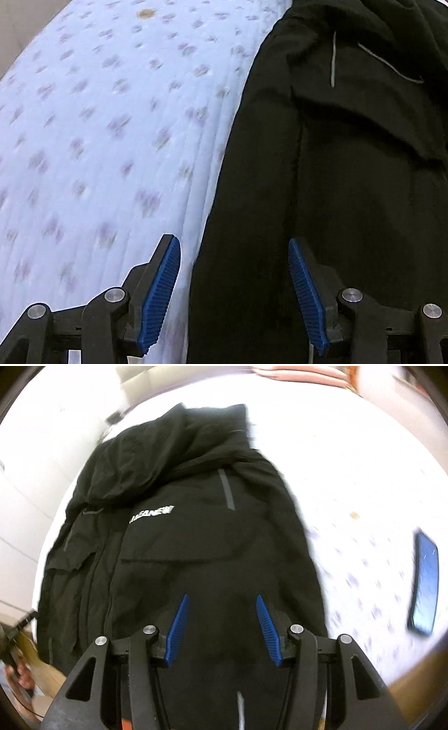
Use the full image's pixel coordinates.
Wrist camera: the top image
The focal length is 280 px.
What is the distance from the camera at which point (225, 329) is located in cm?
13.0

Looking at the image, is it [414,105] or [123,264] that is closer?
[123,264]

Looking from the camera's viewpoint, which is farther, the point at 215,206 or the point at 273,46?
the point at 273,46

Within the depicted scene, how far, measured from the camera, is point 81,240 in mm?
155

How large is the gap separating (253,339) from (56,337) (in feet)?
0.327

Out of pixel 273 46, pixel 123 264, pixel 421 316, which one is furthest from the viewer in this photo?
pixel 273 46

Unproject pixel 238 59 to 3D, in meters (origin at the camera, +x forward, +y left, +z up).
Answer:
(0.243, -0.013, 0.115)

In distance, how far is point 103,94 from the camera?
20.4 centimetres

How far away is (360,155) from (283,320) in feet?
0.396

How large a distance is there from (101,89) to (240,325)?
20.2 cm

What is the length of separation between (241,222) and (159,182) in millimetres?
64

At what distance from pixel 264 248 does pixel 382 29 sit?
0.899 feet

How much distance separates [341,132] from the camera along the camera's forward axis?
0.183 m

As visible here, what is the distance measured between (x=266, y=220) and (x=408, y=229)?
107 mm

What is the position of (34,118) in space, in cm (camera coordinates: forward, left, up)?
(18.7, 15.9, 5.0)

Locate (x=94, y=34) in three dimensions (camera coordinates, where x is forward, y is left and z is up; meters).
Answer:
(0.237, 0.138, 0.151)

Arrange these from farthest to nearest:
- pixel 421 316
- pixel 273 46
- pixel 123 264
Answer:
pixel 273 46, pixel 123 264, pixel 421 316

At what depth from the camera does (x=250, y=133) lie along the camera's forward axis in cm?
16.8

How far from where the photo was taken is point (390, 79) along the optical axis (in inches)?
9.28

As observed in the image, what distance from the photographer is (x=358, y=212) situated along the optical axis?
0.160 metres

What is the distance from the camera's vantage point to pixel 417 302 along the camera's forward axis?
138mm

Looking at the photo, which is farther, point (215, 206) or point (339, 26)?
point (339, 26)

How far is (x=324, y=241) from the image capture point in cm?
15.2
